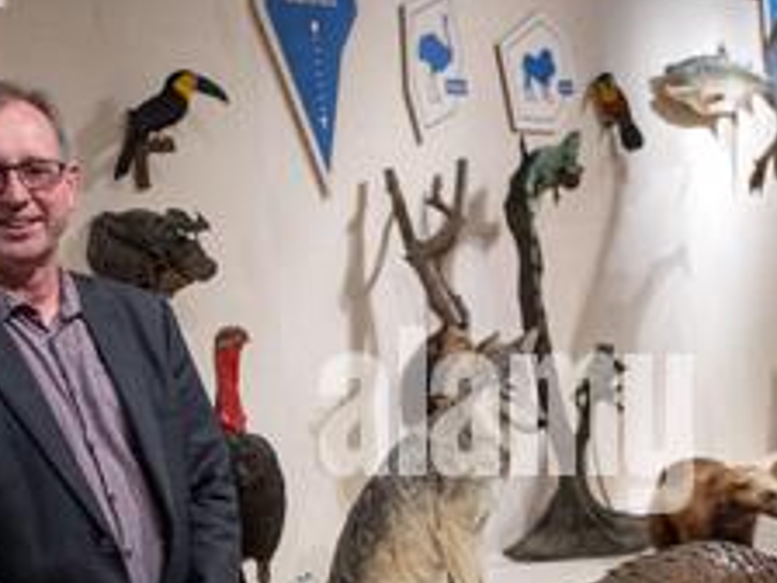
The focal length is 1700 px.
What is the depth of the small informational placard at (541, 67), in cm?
546.9
